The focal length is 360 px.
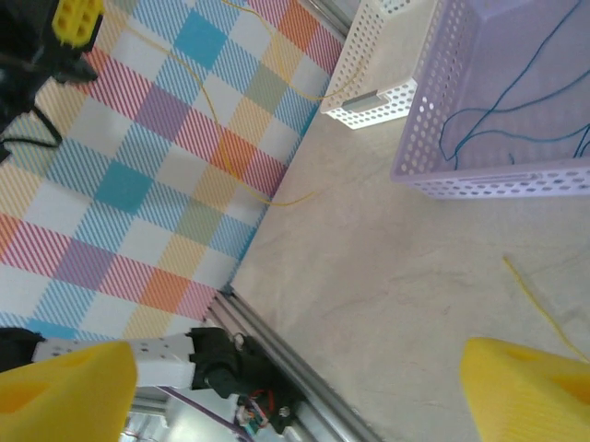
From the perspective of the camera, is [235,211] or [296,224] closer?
[296,224]

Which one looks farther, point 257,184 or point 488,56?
point 257,184

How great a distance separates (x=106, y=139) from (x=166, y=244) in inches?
9.74

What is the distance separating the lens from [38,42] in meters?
0.276

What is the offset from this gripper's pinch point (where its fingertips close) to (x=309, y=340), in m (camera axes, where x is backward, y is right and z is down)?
(-0.475, 0.028, 0.150)

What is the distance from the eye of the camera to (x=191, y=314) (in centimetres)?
86.1

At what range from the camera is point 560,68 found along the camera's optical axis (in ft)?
1.388

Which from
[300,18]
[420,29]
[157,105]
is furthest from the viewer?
[300,18]

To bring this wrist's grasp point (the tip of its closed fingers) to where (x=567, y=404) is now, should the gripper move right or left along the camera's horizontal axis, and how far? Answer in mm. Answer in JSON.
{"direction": "right", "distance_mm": 45}

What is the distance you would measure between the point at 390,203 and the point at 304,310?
0.226 metres

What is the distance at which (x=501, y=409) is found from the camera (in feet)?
0.254

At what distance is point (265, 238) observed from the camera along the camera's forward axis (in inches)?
31.68

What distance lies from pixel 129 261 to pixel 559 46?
80.3 cm

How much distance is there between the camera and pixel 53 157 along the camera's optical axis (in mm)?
666

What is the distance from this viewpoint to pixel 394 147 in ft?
1.956

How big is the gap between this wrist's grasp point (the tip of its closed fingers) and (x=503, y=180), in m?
0.357

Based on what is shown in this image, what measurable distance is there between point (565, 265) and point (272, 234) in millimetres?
540

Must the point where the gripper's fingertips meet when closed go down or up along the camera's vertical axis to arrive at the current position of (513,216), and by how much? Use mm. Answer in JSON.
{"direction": "up", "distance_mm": 41}

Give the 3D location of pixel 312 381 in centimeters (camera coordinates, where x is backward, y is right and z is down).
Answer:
(-52.4, 3.2, 23.2)

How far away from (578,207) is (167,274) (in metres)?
0.738

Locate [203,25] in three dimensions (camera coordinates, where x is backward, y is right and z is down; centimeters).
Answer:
(-75.5, -18.3, -41.4)

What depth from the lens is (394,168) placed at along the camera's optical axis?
45.7cm

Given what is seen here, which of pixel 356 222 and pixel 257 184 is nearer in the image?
pixel 356 222

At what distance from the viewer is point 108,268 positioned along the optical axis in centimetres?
75.0

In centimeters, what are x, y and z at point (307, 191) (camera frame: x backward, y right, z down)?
(-75.0, 3.5, -6.3)

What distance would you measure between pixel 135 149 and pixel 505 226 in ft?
2.179

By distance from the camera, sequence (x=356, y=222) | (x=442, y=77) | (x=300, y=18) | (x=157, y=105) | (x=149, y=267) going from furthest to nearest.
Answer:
(x=300, y=18) > (x=149, y=267) > (x=157, y=105) > (x=356, y=222) > (x=442, y=77)
